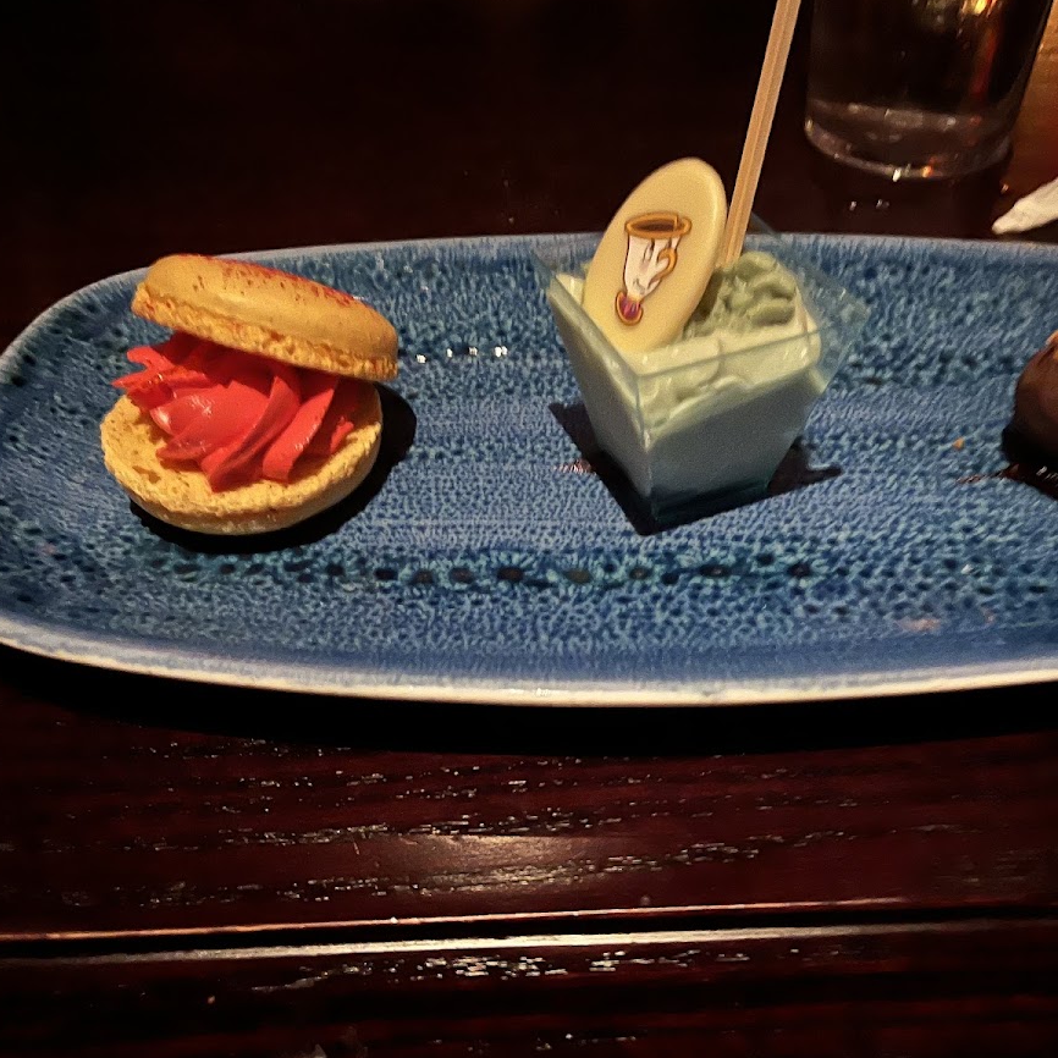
Operator: Is the square glass cup more than 9 centimetres in width? True or false?
Robot: false
Operator: Grasp planning: width of the macaron?
Robot: 5.9 centimetres
Operator: If you measured the white chocolate disc with a tape, what would you get along its longest side?
Robot: 4.0 centimetres
Operator: Give me the range from the camera to the square glass cup.
Robot: 23.3 centimetres
